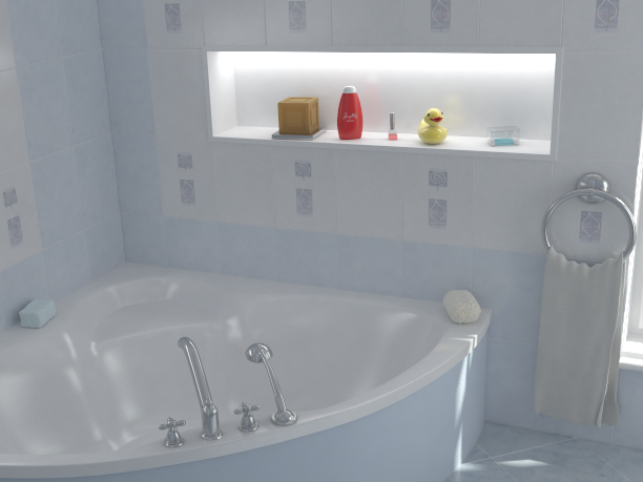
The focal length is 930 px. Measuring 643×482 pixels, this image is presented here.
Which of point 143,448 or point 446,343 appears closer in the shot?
point 143,448

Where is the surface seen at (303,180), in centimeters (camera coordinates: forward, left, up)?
(345, 7, 22)

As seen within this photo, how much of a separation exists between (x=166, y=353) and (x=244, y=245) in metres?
0.53

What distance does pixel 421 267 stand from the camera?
132 inches

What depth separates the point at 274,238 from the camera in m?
3.57

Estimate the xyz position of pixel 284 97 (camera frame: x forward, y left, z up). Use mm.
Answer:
(3586, 144, 549)

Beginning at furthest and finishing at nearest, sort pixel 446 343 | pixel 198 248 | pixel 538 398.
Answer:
1. pixel 198 248
2. pixel 538 398
3. pixel 446 343

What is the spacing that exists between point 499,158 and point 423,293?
0.57m

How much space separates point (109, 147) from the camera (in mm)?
3721

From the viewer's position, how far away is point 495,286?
3.27 meters

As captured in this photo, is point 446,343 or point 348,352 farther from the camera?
point 348,352

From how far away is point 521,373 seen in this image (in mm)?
3333

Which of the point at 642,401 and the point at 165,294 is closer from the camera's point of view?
the point at 642,401

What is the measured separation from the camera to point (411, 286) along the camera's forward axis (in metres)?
3.40

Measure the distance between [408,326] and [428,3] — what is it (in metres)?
1.10

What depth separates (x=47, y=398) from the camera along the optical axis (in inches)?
124

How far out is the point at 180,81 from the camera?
352cm

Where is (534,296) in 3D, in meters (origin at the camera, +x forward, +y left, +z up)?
(3.23, -0.72, -0.19)

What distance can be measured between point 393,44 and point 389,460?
1.36m

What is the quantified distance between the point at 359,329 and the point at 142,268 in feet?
3.25

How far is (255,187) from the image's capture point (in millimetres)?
3534

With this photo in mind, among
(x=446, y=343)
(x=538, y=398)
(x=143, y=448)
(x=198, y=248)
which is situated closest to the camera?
(x=143, y=448)

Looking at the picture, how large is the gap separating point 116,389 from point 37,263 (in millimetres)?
549
